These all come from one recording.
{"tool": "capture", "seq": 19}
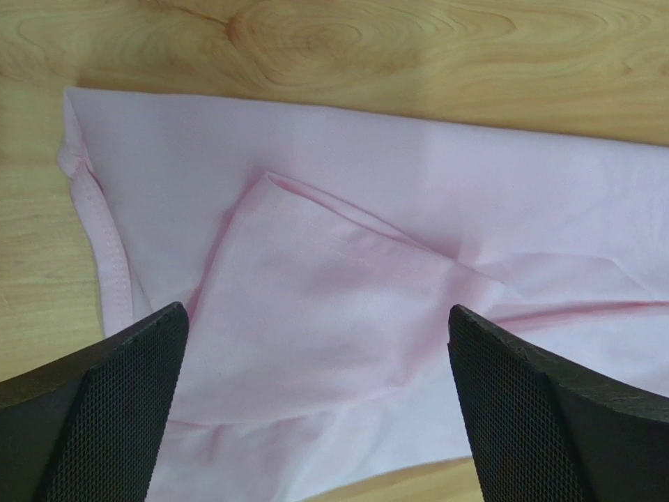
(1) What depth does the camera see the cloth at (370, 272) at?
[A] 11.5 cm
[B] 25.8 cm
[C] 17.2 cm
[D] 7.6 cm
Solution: B
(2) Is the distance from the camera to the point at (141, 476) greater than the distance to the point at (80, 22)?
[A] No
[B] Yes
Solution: A
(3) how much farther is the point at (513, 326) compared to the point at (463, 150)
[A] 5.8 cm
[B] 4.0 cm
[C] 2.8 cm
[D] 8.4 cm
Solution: A
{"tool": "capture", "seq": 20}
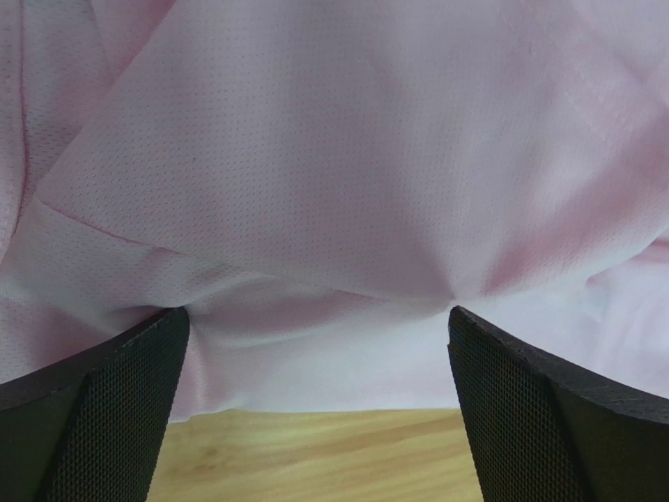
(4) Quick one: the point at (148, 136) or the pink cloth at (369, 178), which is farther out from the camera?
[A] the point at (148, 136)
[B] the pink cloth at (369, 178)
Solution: B
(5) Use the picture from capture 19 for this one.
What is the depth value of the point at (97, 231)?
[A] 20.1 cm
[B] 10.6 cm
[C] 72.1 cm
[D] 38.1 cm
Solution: A
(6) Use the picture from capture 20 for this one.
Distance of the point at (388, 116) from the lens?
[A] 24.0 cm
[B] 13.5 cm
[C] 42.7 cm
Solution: B
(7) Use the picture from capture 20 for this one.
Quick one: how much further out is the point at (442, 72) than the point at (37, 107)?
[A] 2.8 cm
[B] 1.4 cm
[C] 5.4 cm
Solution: A
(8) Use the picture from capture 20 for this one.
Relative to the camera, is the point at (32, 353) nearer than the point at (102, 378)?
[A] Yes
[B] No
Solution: B
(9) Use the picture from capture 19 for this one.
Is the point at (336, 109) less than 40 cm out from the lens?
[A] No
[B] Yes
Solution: B
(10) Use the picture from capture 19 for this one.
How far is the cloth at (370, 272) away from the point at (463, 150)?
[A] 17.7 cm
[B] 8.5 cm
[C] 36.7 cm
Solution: B
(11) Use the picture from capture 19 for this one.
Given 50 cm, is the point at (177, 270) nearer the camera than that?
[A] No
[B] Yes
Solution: B
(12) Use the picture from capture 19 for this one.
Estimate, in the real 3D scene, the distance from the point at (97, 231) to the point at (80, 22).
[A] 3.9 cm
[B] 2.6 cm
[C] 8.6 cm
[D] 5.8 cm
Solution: C
